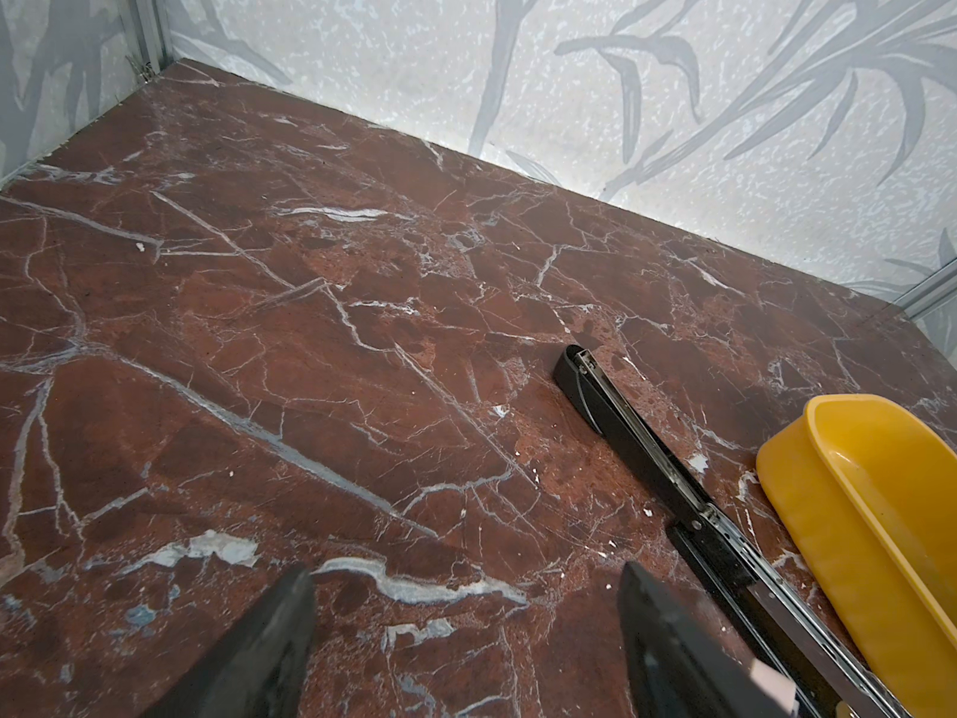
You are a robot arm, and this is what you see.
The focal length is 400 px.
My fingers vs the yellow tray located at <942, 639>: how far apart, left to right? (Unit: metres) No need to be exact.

Right 0.27 m

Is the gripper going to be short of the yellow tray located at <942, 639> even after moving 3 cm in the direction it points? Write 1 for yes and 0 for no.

1

